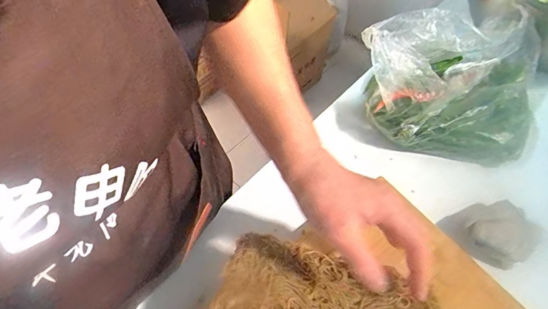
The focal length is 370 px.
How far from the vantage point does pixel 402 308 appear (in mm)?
347

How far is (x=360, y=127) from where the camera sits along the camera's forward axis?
1.978ft

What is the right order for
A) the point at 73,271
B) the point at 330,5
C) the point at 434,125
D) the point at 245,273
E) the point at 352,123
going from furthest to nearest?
the point at 330,5, the point at 352,123, the point at 434,125, the point at 245,273, the point at 73,271

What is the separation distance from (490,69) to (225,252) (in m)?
0.510

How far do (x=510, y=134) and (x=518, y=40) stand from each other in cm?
14.7

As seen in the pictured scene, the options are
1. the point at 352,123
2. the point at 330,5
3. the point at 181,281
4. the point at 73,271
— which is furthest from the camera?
the point at 330,5

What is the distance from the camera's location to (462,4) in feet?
2.987

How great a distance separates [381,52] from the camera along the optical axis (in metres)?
0.549

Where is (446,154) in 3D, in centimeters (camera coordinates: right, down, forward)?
(26.3, 0.0, 57.1)

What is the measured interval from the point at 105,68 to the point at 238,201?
0.318 m

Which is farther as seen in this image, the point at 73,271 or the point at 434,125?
the point at 434,125

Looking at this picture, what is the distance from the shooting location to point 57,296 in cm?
24.3

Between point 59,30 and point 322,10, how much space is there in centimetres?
166.4

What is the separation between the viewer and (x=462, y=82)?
59.0cm

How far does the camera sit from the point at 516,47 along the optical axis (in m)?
0.586

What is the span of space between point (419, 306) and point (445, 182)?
0.360 m

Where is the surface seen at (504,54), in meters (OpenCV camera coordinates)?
(0.363, -0.158, 0.593)

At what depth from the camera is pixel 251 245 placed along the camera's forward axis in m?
0.368

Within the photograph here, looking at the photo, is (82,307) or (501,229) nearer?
(82,307)

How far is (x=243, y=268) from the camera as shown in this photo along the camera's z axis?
35.8 centimetres

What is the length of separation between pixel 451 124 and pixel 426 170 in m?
0.096

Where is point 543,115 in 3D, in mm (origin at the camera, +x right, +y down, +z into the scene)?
(524, -76, 733)

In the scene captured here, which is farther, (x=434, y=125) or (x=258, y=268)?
(x=434, y=125)
